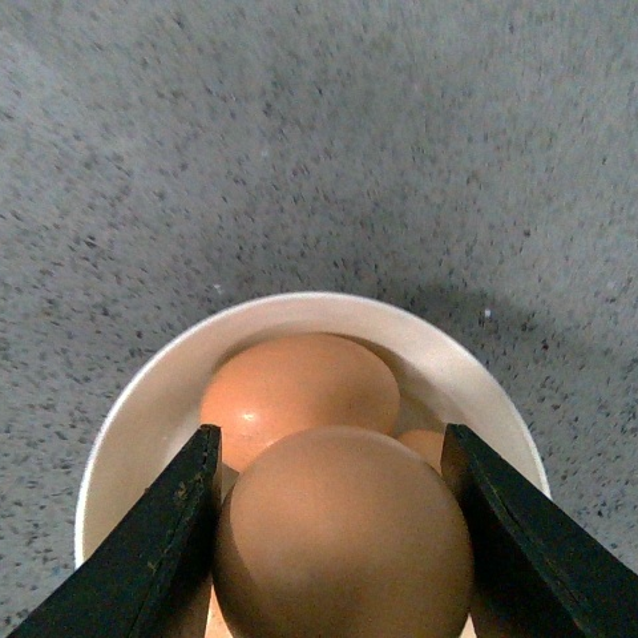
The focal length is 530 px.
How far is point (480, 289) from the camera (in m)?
0.192
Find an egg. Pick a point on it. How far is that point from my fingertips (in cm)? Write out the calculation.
Where the fingertips would meet: pixel (318, 444), depth: about 10.0 cm
Egg: pixel (293, 384), depth: about 13.9 cm
Ahead = object depth - fingertip depth = 13.9 - 10.0 = 3.9 cm
Right of the fingertips: about -0.4 cm
Down from the fingertips: about -0.7 cm
Distance = sqrt(ahead^2 + right^2 + down^2) = sqrt(3.9^2 + (-0.4)^2 + (-0.7)^2) = 4.0 cm
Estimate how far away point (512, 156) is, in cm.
20.4
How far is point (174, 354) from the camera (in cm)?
13.8
